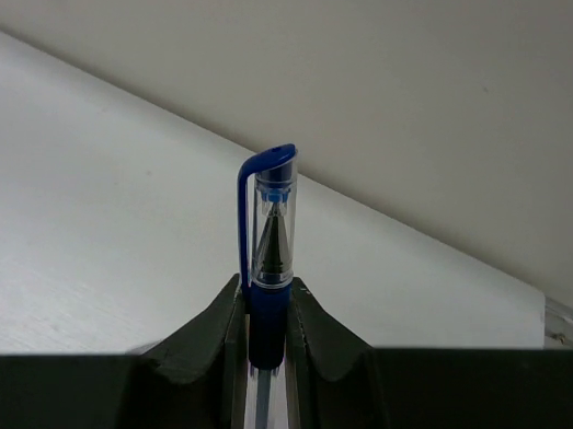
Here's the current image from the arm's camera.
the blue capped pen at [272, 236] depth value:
4.3 inches
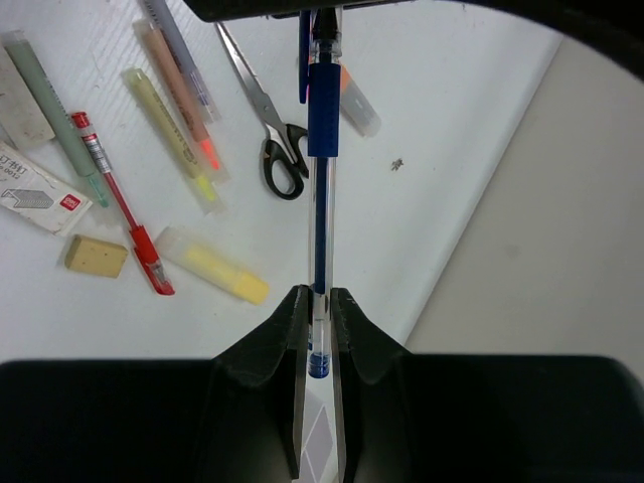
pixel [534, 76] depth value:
25.3 inches
